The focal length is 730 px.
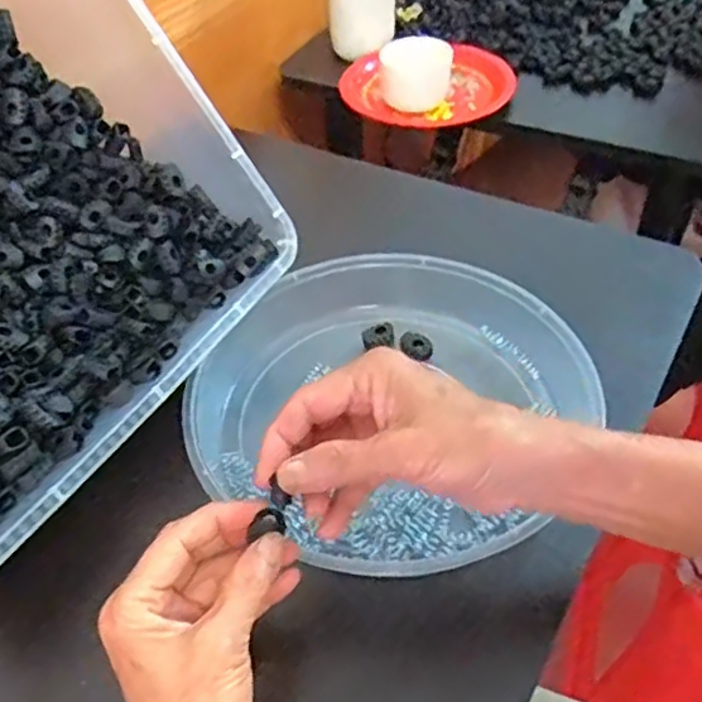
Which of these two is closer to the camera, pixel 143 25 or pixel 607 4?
pixel 143 25

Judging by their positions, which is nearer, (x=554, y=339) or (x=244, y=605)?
(x=244, y=605)

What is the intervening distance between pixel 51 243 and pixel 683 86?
635 mm

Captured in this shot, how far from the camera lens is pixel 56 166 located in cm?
44.9

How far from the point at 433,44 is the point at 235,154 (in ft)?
1.130

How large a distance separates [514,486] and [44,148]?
1.135 feet

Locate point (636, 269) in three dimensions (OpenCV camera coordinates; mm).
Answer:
(214, -60, 557)

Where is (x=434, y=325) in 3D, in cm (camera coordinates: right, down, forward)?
(5.8, -1.7, 50.4)

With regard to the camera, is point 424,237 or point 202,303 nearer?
point 202,303

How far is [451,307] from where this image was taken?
0.503 metres

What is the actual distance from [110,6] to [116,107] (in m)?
0.063

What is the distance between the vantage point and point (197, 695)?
0.876 feet

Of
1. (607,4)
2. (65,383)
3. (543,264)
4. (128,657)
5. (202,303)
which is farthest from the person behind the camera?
(607,4)

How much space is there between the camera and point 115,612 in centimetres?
28.9

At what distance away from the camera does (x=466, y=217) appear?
63.5 cm

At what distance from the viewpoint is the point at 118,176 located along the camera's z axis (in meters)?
0.460

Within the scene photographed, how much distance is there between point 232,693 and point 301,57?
0.729 meters

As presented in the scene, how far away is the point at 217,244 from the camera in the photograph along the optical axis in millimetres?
472

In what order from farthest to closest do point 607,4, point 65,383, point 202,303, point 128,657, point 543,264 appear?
point 607,4, point 543,264, point 202,303, point 65,383, point 128,657

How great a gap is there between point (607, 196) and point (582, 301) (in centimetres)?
30.2

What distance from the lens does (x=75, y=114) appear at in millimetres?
456

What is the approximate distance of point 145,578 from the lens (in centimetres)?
29.7

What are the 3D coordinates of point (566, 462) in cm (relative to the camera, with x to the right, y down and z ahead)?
(8.9, 4.7, 30.5)
